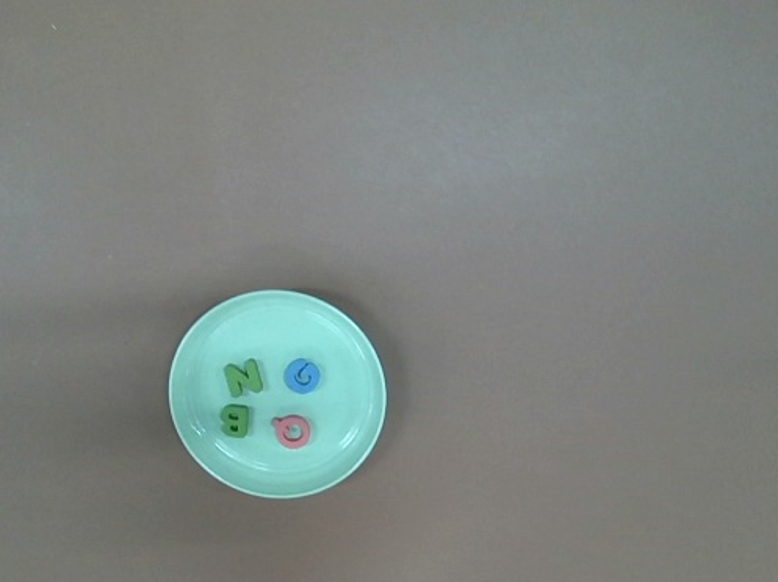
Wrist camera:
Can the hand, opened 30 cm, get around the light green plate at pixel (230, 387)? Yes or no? Yes.
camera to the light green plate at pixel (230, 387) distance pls Depth: 0.570 m.
